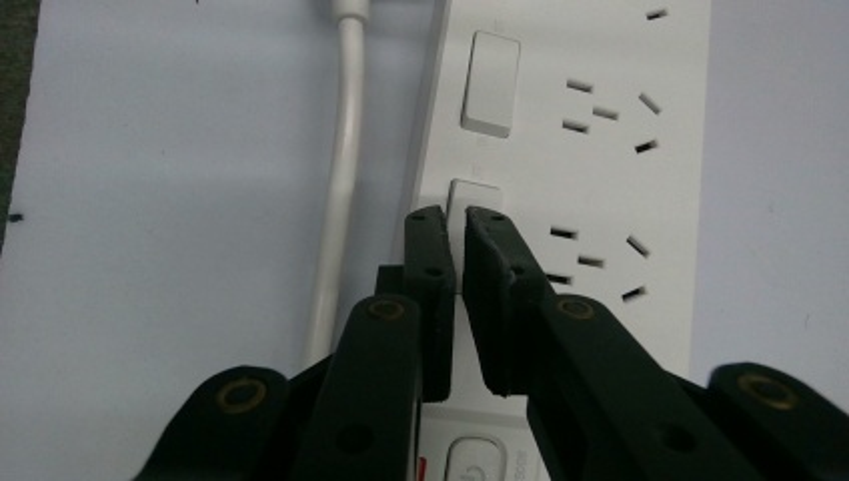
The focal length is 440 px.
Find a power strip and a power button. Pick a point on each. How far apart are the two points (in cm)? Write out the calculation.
Power strip: at (557, 133), depth ≈ 12.2 cm
Power button: at (475, 455), depth ≈ 10.5 cm
Difference in the image plane ≈ 8.6 cm
Depth difference = 12.2 − 10.5 = 1.7 cm
Straight-line distance = √(difference in the image plane² + depth difference²) = √(8.6² + 1.7²) = 8.8 cm
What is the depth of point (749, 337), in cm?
15.4
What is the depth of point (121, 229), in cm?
12.1
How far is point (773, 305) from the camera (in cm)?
15.7
